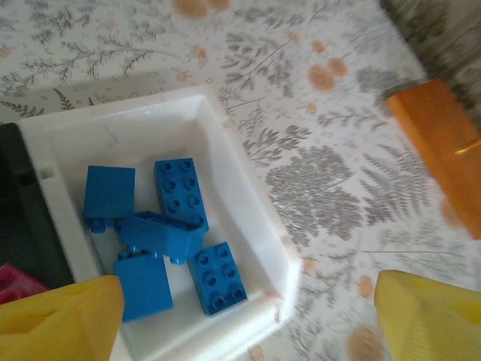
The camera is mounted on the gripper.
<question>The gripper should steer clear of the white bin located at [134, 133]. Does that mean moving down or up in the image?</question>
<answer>down</answer>
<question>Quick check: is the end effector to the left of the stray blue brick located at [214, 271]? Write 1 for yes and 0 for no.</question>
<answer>0</answer>
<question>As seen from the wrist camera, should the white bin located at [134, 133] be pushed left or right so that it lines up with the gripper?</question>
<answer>right</answer>
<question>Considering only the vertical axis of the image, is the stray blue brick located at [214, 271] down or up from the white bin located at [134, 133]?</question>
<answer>down</answer>
